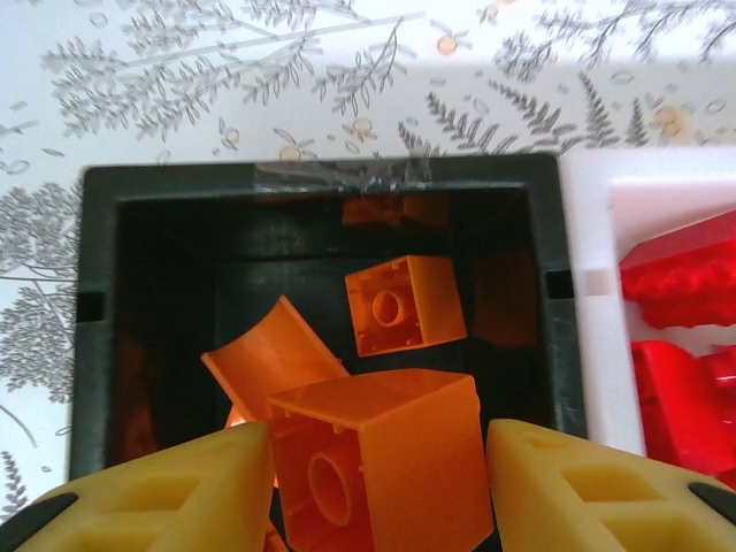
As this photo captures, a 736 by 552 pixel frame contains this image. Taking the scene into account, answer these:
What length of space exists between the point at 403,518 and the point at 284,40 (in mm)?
199

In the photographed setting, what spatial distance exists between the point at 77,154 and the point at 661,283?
237mm

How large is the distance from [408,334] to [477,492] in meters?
0.077

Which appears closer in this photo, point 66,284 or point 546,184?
point 546,184

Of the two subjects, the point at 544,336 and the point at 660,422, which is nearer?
the point at 544,336

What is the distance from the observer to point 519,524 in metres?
0.074

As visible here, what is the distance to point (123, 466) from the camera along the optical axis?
0.235ft

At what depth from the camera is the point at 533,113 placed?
0.202 metres

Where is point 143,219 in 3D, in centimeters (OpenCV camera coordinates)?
(-6.1, -1.5, 12.0)

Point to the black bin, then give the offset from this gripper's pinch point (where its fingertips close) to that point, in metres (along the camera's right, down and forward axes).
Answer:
(311, 175), offset (-0.017, -0.060, 0.019)

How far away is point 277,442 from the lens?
0.304 ft

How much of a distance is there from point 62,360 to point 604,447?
191mm

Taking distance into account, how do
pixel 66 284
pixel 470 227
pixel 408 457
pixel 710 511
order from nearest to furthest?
pixel 710 511, pixel 408 457, pixel 470 227, pixel 66 284

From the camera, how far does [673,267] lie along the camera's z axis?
15.3cm

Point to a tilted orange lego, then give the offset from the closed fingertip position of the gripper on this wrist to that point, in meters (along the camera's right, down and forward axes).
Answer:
(403, 449), offset (0.004, -0.004, -0.015)

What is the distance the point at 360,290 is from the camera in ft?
0.564

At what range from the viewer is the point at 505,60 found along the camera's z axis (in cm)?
20.5

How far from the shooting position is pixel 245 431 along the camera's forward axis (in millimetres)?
84

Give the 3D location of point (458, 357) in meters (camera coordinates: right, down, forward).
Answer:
(0.035, 0.032, 0.180)
